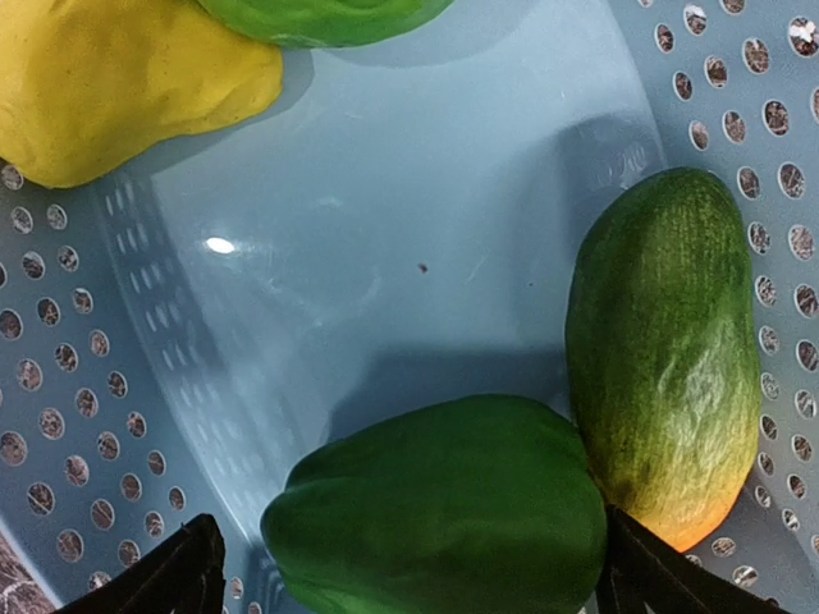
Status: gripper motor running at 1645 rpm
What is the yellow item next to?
A bright green item
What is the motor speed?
1645 rpm
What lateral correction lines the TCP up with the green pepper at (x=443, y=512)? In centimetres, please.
Right 0.7 cm
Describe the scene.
A light blue plastic container with round holes in its sides holds several items that look like vegetables or fruit. Two black gripper fingers are at the bottom edge, on either side of a dark green item. A longer item fading from green to yellow-orange lies at the right, with yellow and bright green ones at the top.
